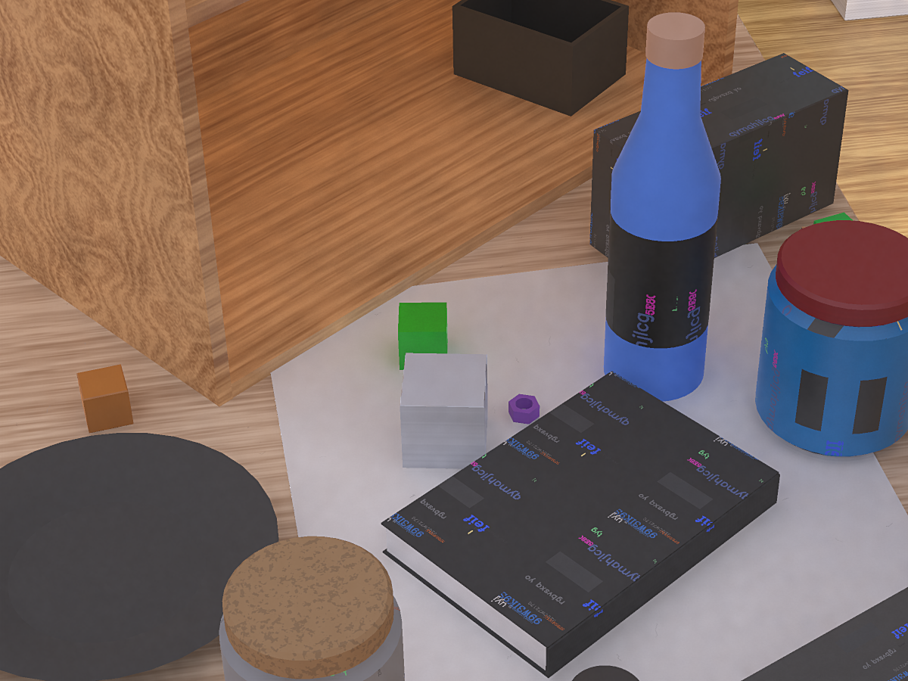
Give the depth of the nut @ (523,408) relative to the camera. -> Around 1.07 meters.
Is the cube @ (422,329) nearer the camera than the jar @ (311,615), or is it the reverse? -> Should be the jar.
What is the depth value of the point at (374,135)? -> That's 1.29 meters.
